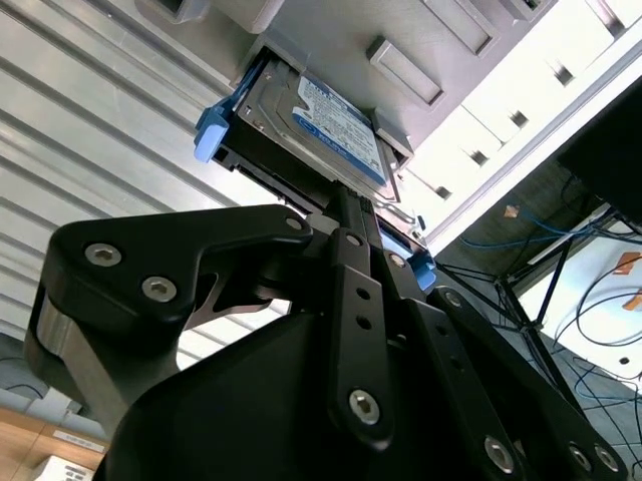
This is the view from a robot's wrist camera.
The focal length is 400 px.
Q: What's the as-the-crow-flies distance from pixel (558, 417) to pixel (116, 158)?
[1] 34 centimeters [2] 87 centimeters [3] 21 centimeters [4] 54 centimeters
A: 1
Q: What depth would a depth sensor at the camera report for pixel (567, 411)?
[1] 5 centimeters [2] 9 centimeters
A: 2
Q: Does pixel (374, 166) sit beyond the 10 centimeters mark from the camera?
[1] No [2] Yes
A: 2
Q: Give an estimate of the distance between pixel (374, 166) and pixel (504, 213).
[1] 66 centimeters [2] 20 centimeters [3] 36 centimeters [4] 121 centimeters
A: 4
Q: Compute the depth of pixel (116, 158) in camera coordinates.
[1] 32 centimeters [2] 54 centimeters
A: 1
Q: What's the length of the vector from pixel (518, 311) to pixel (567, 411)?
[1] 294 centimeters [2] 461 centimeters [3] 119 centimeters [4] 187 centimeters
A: 3
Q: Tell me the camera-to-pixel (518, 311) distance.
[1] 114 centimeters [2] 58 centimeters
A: 1
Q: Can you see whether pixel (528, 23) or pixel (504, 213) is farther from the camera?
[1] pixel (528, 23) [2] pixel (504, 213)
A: 2
